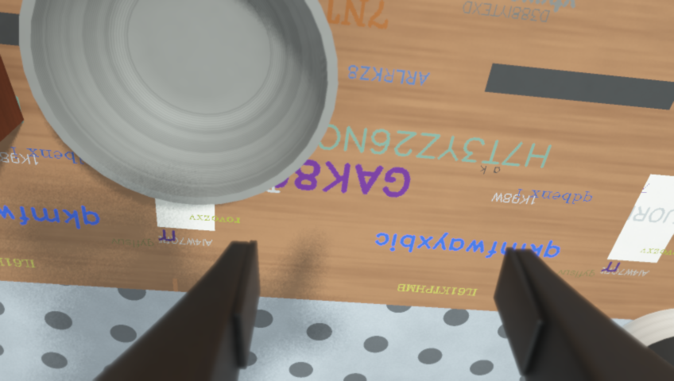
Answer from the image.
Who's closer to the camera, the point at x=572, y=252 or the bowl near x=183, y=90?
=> the bowl near x=183, y=90
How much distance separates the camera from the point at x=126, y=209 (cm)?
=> 21.1 cm
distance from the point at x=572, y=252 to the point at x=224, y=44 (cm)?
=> 16.9 cm
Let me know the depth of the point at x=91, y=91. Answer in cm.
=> 16.7 cm
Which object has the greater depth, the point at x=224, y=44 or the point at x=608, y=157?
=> the point at x=608, y=157
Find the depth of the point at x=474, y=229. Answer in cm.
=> 22.1 cm
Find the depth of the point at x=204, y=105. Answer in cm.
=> 18.3 cm
